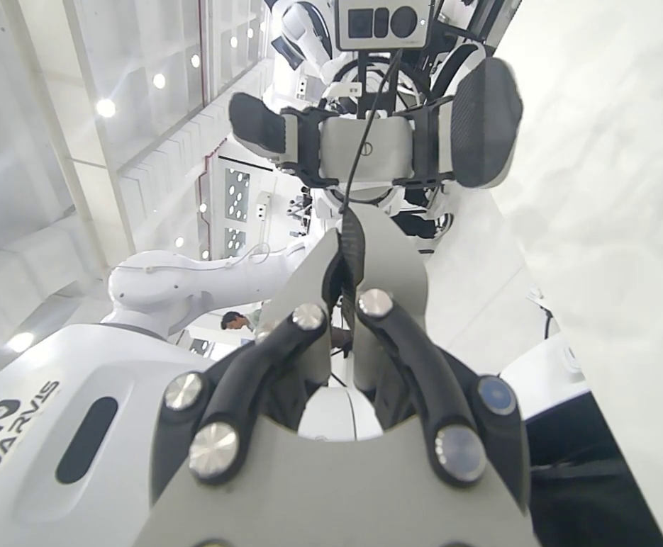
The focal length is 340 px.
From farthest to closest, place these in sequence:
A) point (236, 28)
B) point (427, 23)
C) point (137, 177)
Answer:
point (236, 28) → point (137, 177) → point (427, 23)

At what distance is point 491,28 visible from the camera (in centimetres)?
179.2

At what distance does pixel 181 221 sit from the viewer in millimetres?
5987

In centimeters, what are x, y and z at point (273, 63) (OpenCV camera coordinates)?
(-123.5, -469.7, 652.9)

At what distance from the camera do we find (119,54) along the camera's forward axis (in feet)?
13.618

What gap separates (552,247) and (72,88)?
5.315 m

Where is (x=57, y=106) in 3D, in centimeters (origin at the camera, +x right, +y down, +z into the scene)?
(-341.3, -211.5, 389.5)

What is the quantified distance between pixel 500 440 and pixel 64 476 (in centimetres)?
37.9

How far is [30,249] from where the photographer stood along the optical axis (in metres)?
4.170

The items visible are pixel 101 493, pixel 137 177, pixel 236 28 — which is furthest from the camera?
pixel 236 28

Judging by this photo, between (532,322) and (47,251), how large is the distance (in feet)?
18.011

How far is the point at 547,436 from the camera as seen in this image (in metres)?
0.632

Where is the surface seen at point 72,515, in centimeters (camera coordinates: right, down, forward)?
(-20.8, 19.3, 29.8)

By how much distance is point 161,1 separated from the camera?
14.133 feet

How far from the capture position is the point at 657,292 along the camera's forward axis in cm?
18.3

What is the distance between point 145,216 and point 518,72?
5942mm

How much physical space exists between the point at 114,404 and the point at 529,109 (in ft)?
1.784

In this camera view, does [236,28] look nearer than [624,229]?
No

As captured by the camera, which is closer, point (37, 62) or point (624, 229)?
point (624, 229)

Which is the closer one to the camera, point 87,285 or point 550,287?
point 550,287

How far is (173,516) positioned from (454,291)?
1905mm

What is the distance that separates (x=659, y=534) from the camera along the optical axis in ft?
1.618

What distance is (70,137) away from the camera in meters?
4.161
